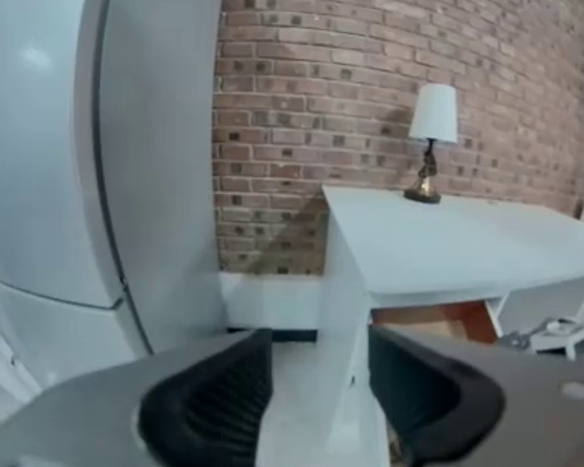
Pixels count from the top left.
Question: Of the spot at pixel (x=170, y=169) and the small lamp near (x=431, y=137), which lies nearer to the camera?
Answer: The spot at pixel (x=170, y=169).

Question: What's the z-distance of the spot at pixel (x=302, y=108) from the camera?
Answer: 27.2 inches.

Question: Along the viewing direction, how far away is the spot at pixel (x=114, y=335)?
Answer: 11.7 inches.

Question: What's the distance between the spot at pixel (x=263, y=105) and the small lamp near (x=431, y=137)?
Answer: 21.2 inches.

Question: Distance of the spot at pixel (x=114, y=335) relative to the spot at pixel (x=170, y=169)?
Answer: 12.7 inches.

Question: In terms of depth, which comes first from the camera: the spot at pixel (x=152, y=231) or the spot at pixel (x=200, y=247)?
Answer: The spot at pixel (x=152, y=231).

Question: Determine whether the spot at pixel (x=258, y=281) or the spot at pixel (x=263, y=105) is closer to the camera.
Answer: The spot at pixel (x=263, y=105).

